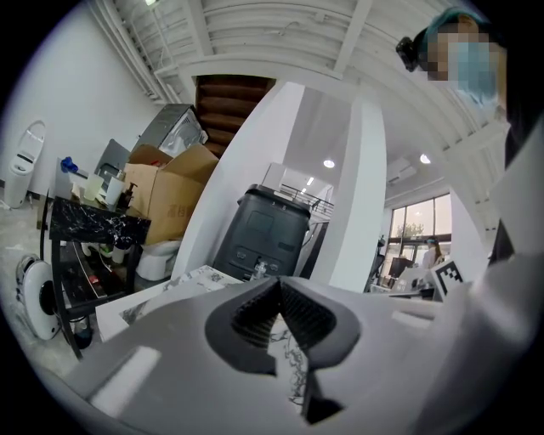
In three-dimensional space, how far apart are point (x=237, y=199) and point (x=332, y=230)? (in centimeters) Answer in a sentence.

The actual distance between point (x=237, y=199) and point (x=332, y=230) is close to 90.7 cm.

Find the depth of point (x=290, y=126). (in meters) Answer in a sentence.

The depth of point (x=290, y=126) is 2.423 m.

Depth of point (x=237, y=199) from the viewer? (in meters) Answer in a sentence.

From where the picture was taken, point (x=237, y=199) is about 1.223 m away.

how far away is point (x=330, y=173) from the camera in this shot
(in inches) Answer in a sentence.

The camera sees point (x=330, y=173) at a depth of 197.8 in.

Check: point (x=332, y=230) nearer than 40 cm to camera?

No.

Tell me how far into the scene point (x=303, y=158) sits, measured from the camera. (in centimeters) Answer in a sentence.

Measured from the camera, point (x=303, y=158) is 487.0 cm away.

